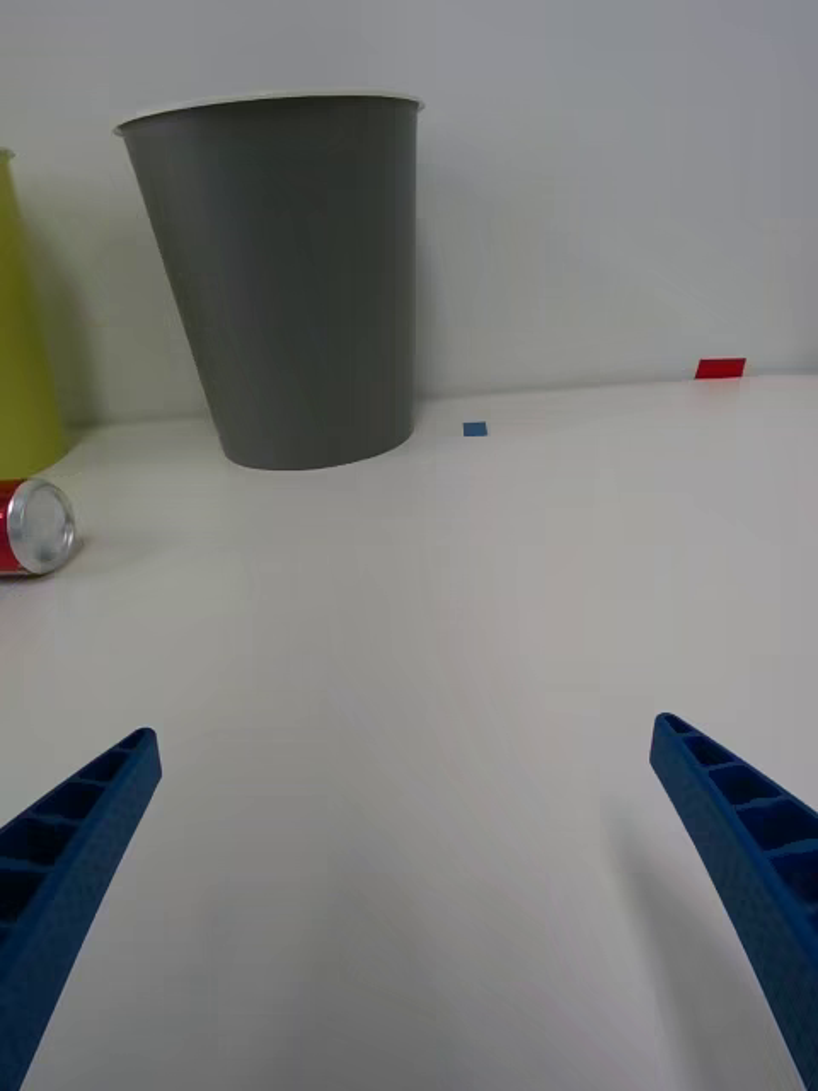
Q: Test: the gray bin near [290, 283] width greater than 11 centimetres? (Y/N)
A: Y.
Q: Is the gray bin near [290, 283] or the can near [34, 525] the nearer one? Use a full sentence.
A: Looking at the gray bin near [290, 283] and the can near [34, 525], what sits nearer the lens is the can.
